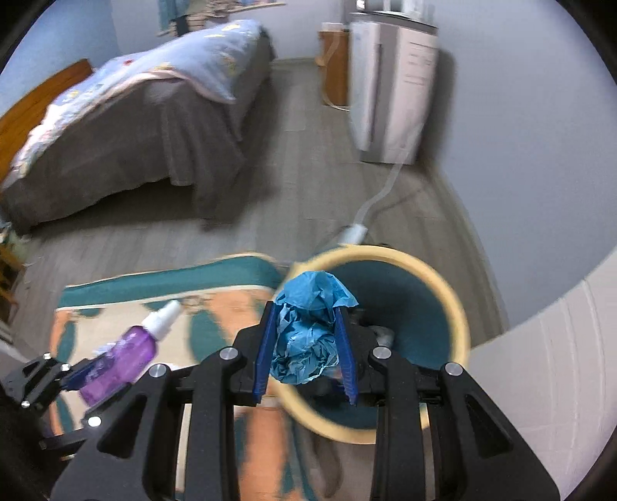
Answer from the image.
1. So how far away from us is the crumpled blue wad at pixel (305,332) in this picture?
Options: 11 centimeters | 5 centimeters
11 centimeters
2. Does the camera see the spot at (293,61) from a shorter distance than the spot at (239,131)?
Options: No | Yes
No
3. Who's farther from the camera here, the spot at (211,221) or the spot at (199,299)?
Options: the spot at (211,221) | the spot at (199,299)
the spot at (211,221)
4. Please tell me the depth of the spot at (304,59) as seen from the camera.
Options: 127 centimeters | 216 centimeters | 75 centimeters | 44 centimeters
216 centimeters
